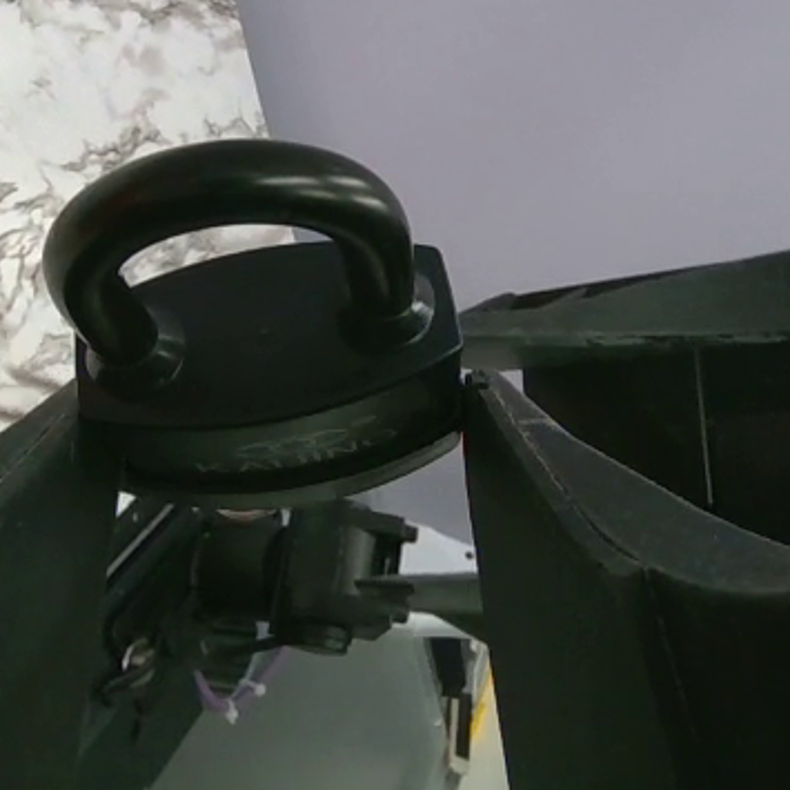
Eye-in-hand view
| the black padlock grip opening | 6cm |
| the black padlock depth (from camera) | 12cm |
